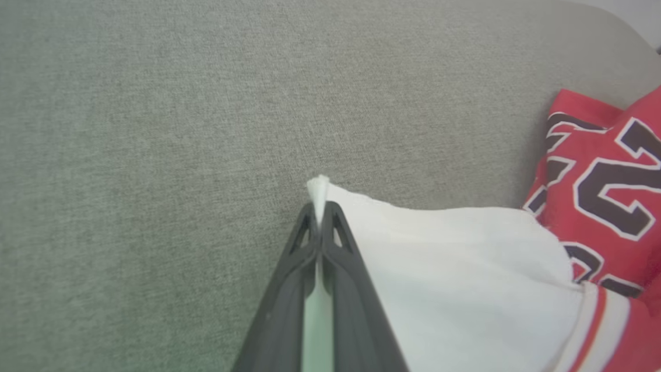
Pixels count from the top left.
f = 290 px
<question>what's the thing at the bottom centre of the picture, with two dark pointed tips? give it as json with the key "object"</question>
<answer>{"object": "gripper"}</answer>
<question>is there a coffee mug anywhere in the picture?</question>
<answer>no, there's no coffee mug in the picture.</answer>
<question>Is the camera more than 90 millimetres away from the garment at 467,285? Format: JSON</question>
<answer>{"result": true}</answer>
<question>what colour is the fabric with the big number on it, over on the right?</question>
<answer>the fabric with the number on it is red.</answer>
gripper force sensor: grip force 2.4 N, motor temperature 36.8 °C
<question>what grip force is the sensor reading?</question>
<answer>2.4 N</answer>
